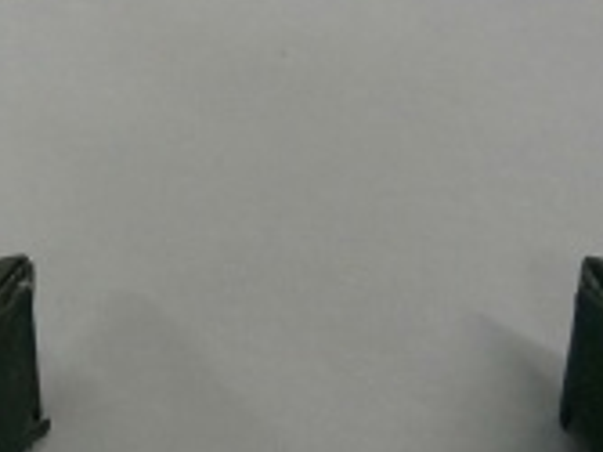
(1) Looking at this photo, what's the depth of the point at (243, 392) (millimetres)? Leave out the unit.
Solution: 111
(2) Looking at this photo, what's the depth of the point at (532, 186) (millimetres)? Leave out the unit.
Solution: 133
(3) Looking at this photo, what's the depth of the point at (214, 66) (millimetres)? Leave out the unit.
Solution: 140
